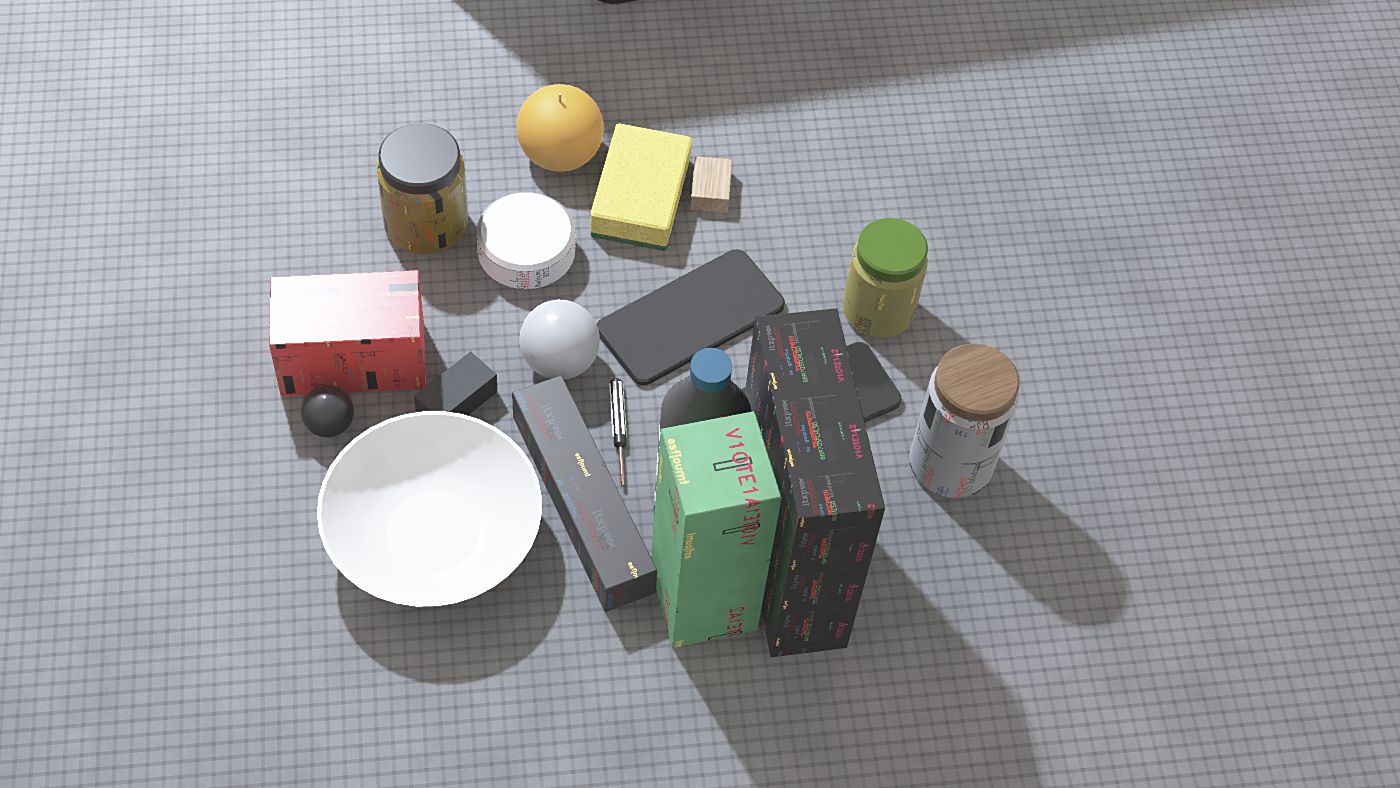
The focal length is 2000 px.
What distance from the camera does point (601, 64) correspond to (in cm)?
187.4

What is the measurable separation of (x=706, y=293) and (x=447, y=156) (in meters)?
0.250

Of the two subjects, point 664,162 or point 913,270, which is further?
point 664,162

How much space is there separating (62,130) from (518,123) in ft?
1.353

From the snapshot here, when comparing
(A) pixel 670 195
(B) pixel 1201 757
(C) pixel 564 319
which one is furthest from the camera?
(A) pixel 670 195

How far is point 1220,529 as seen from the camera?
1642 mm

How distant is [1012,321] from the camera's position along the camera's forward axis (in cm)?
174.2

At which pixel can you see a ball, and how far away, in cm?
(327,411), 160.9 cm

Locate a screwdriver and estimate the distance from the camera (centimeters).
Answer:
(618,421), 165.3 centimeters

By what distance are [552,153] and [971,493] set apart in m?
0.472

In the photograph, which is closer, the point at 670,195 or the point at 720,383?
the point at 720,383

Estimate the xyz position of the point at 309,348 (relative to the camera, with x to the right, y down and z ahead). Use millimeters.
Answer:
(-313, -36, 1604)

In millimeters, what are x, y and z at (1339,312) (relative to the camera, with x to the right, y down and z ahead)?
(564, -72, 1767)

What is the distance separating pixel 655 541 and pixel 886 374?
0.279 meters

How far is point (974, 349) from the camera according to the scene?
1562 millimetres

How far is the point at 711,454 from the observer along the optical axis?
1405 millimetres

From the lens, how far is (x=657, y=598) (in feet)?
5.184

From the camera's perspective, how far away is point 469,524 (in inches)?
63.06

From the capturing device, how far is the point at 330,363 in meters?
1.625
